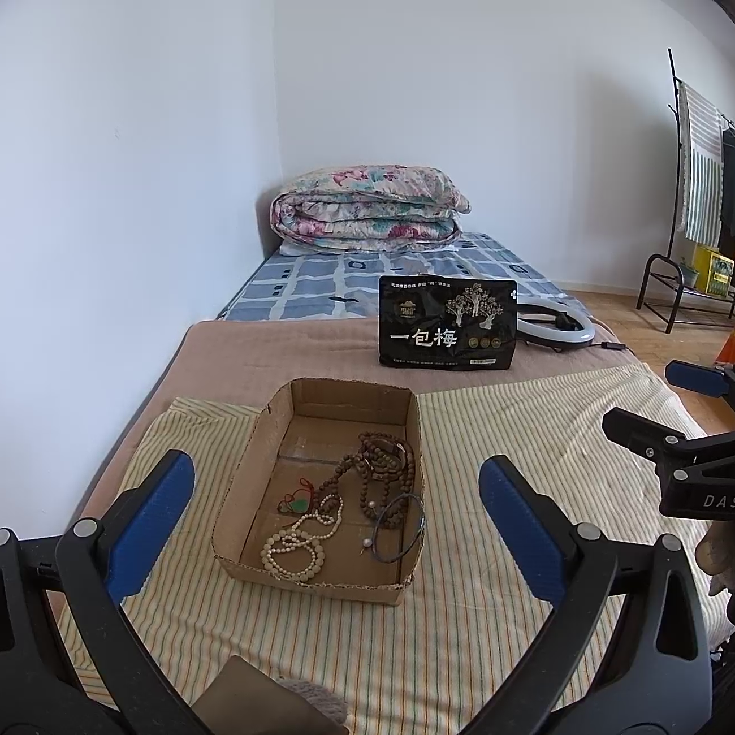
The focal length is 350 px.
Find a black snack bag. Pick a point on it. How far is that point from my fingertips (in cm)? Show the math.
Where the fingertips would meet: at (332, 447), depth: about 13.1 cm
Black snack bag: at (448, 325), depth: about 54.8 cm
Forward = object depth - fingertip depth = 54.8 - 13.1 = 41.7 cm
Right of the fingertips: about 18.8 cm
Down from the fingertips: about -8.6 cm
Straight-line distance = sqrt(forward^2 + right^2 + down^2) = sqrt(41.7^2 + 18.8^2 + (-8.6)^2) = 46.5 cm
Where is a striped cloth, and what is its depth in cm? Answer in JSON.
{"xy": [501, 445], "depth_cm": 40.4}
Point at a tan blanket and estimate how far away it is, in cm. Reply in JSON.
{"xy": [275, 356], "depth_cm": 62.8}
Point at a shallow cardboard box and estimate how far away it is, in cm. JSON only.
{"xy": [360, 396], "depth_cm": 44.4}
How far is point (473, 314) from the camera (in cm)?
53.6
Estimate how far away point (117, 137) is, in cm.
39.0
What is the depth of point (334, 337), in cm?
67.7
